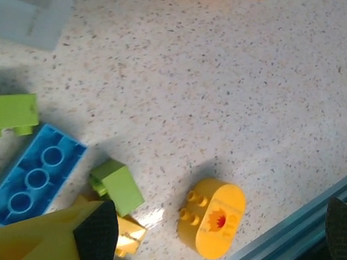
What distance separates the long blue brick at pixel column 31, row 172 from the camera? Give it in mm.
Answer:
I'd say 204 millimeters.
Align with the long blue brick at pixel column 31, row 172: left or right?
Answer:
Easy: left.
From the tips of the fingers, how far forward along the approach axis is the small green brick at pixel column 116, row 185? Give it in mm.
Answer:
102 millimeters in the pointing direction.
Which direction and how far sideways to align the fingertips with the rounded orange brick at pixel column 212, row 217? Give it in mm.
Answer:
Just about 8 millimeters to the left.
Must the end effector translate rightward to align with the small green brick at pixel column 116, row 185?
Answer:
no
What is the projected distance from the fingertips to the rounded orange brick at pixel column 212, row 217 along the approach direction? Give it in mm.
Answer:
That'd be 125 millimeters.
